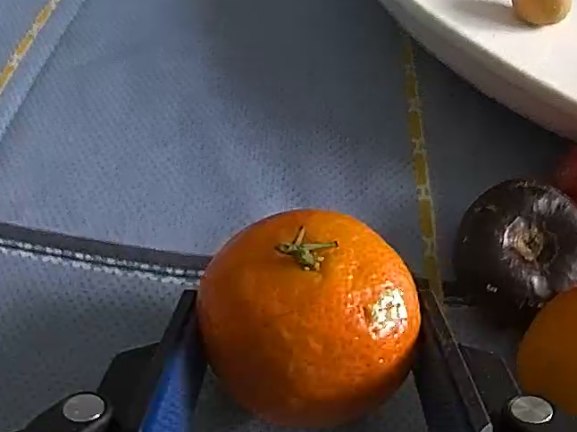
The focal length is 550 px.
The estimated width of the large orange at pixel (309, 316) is 0.04 m.
